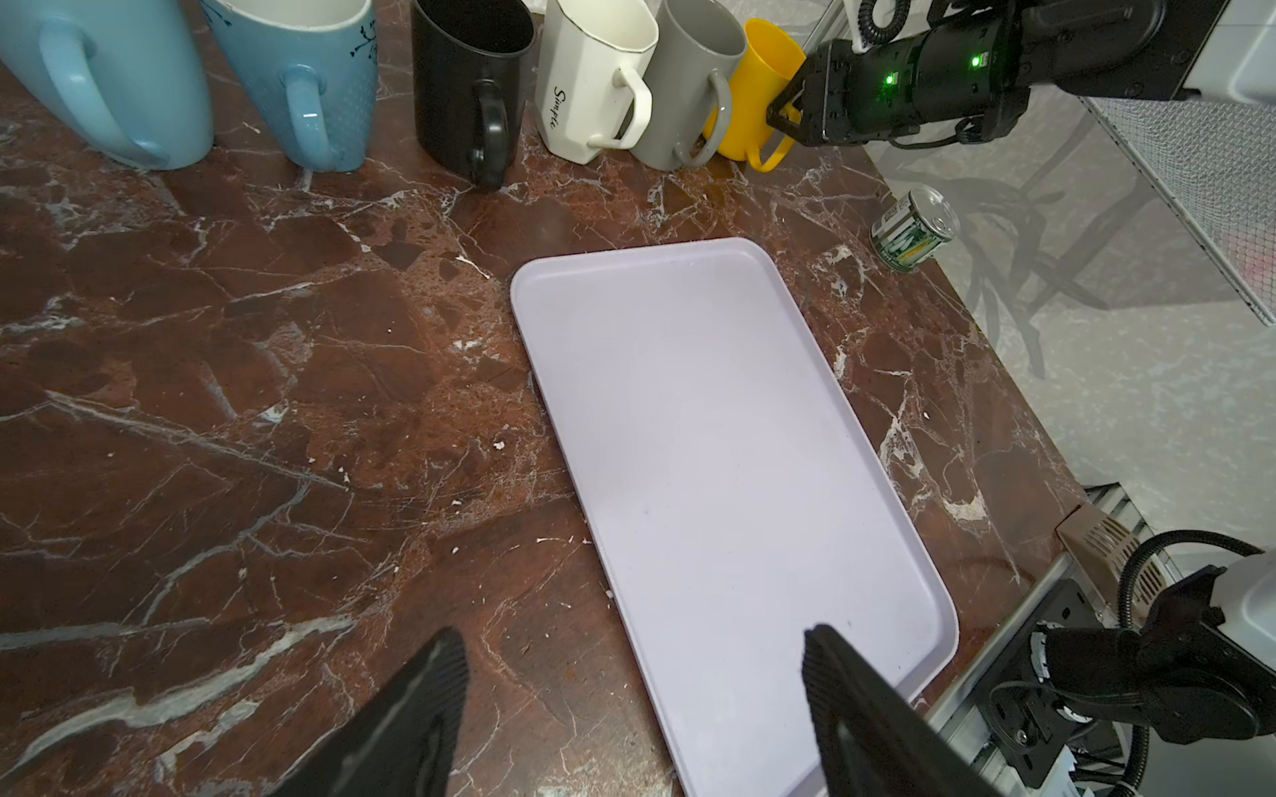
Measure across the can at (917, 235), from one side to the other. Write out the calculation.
Actual size ≈ 7.0 cm
Edge pixels: (894, 204), (932, 254)
Size in pixels = √((932 - 894)² + (254 - 204)²) = 63 px
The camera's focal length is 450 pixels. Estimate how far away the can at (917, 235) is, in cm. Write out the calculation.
Distance = focal length · actual size / size in pixels = 450 · 7.0 / 63 = 50.0 cm
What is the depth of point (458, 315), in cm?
31.6
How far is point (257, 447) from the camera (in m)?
0.244
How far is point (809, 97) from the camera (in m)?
0.366
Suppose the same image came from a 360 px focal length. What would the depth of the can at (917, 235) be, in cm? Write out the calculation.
Distance = focal length · actual size / size in pixels = 360 · 7.0 / 63 = 40.0 cm
